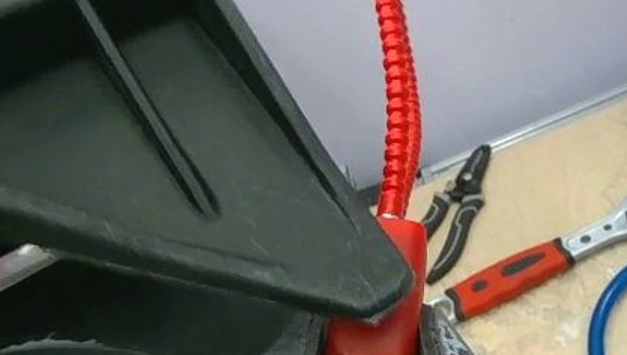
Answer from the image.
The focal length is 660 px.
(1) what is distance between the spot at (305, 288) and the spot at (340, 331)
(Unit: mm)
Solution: Roughly 14 mm.
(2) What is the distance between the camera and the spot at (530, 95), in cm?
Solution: Roughly 70.4 cm.
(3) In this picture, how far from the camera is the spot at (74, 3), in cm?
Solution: Roughly 12.3 cm.
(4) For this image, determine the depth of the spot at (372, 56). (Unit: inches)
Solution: Roughly 26.4 in.
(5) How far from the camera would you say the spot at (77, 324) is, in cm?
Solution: Roughly 16.5 cm.
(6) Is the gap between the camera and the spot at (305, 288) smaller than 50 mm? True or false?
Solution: False.
